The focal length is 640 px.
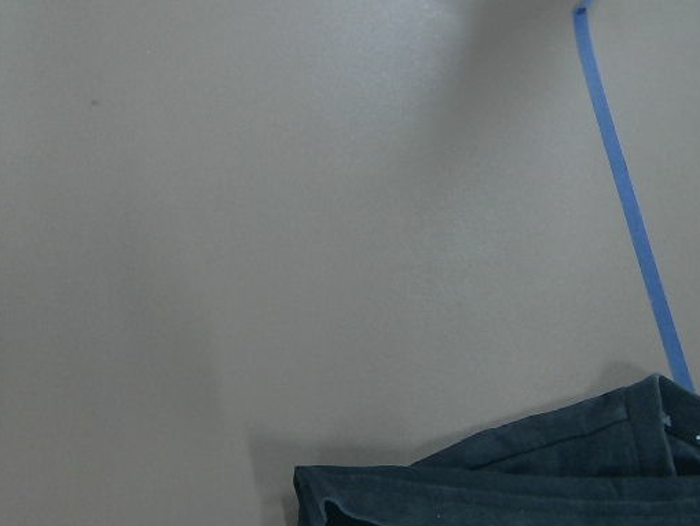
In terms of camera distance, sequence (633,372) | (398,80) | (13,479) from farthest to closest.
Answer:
(398,80) → (633,372) → (13,479)

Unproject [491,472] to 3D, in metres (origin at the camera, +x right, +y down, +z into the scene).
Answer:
(0.062, 0.091, 0.281)

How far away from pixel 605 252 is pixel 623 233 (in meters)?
0.02

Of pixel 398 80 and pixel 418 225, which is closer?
pixel 418 225

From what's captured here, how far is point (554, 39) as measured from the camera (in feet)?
1.26

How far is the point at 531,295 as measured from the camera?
325 millimetres

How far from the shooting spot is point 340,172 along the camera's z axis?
1.064ft

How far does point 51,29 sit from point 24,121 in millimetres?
54

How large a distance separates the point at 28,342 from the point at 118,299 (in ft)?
0.13

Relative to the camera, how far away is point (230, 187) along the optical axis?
0.31 meters

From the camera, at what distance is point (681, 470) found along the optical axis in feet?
1.00

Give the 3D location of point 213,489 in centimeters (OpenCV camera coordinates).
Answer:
(-5.7, 9.4, 26.4)

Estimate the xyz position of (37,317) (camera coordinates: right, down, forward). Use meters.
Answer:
(-0.135, 0.023, 0.271)

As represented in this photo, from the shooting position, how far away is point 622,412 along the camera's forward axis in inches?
11.99

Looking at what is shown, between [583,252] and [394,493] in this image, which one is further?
[583,252]

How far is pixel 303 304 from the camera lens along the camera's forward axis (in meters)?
0.30

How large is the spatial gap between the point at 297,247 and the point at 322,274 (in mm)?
18

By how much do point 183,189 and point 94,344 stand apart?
0.08m

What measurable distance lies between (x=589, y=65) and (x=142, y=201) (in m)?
0.27

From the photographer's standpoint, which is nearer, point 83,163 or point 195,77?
point 83,163

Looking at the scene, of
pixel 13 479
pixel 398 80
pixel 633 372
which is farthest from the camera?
pixel 398 80

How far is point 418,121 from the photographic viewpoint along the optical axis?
0.34 m

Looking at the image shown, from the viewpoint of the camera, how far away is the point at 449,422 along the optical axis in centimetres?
29.5
